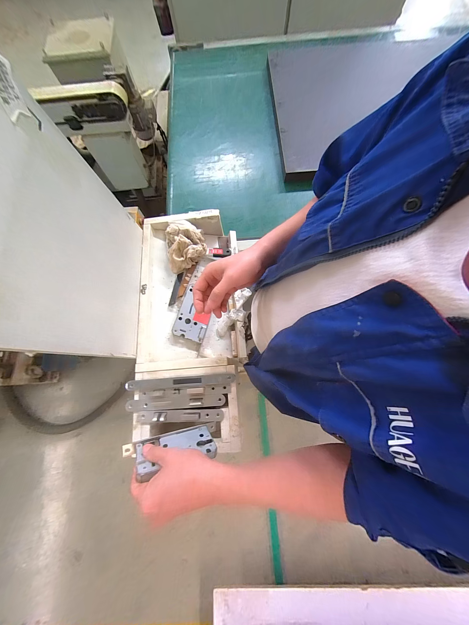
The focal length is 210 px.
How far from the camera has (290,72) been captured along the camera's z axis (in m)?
1.10

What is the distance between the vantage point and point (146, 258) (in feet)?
1.74

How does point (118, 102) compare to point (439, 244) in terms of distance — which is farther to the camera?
point (118, 102)

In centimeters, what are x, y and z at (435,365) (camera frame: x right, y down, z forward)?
(14.8, 3.9, 15.3)

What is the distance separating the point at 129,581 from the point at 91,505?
492mm

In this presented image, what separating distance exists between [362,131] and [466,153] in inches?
7.97

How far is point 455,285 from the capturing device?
0.14 metres

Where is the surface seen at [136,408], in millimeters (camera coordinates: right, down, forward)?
(-203, 198, 429)

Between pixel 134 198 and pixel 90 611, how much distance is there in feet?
9.60

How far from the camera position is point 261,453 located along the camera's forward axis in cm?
143.0

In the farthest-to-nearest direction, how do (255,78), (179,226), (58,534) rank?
(58,534) → (255,78) → (179,226)

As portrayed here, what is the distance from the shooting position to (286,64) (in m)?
1.11

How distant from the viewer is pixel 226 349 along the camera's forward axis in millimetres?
531

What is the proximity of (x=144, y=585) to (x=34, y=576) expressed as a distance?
68.6 cm

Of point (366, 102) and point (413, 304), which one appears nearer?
point (413, 304)

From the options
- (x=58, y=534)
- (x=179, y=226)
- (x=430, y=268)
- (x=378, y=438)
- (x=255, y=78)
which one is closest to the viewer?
(x=430, y=268)

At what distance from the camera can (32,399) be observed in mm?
1511

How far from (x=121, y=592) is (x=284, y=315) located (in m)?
2.11

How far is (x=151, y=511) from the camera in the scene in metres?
0.27

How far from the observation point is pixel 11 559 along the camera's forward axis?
4.316 feet

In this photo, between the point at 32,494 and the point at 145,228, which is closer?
the point at 145,228

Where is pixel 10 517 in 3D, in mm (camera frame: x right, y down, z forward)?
(-1496, 1373, 1387)

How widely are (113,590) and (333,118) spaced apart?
130.88 inches
